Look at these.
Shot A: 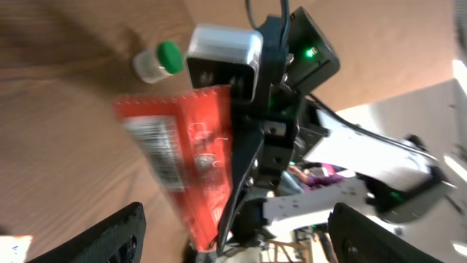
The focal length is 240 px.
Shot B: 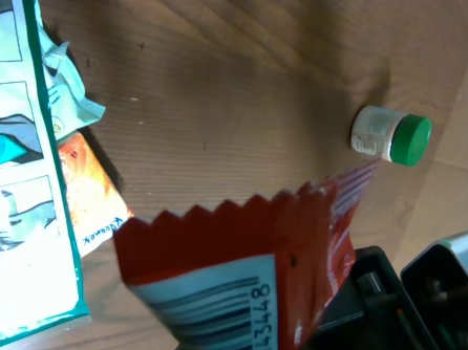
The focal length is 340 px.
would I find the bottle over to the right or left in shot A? left
